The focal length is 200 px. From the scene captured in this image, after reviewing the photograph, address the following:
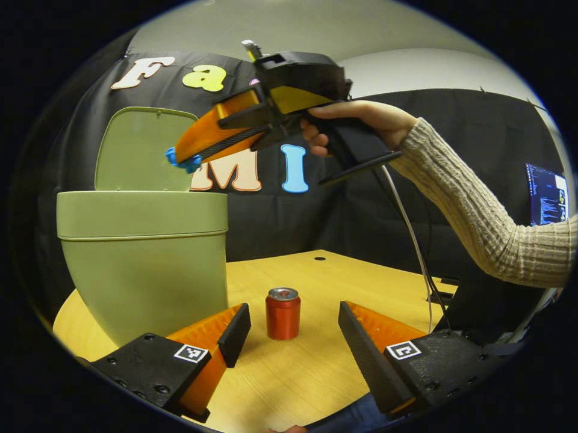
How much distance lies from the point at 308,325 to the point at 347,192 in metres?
0.993

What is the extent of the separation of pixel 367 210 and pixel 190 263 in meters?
1.059

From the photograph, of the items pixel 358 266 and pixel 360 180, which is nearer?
pixel 358 266

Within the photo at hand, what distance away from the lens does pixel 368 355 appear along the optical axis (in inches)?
2.55

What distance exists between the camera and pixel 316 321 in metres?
0.331

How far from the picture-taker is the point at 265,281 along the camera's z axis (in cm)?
57.3

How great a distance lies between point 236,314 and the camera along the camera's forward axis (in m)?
0.118

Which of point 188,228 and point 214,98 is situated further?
point 214,98

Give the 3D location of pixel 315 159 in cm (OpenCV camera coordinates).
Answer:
(14.6, -36.4, 102.2)

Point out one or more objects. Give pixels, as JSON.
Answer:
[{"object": "wooden counter", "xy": [299, 373]}]

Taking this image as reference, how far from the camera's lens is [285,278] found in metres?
0.605

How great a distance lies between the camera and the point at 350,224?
1135mm

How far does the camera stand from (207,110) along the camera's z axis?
690 millimetres

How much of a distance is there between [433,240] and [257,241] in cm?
90.8

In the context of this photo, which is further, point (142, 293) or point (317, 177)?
point (317, 177)

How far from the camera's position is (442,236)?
0.764 m

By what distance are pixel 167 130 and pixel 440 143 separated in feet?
1.272

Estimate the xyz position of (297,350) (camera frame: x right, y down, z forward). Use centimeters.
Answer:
(1.2, 24.4, 23.3)
